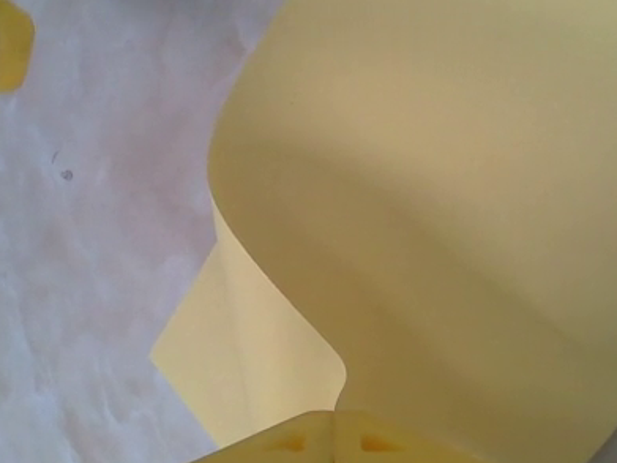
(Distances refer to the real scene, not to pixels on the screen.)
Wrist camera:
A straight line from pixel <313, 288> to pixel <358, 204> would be 2.2 cm long.
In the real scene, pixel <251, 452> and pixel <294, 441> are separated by 0.7 cm, point to point.
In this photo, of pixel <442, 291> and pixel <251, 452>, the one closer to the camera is pixel <251, 452>.
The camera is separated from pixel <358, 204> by 13.9 cm.
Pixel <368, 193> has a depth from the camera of 13.7 cm.
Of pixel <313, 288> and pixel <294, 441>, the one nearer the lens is pixel <294, 441>.
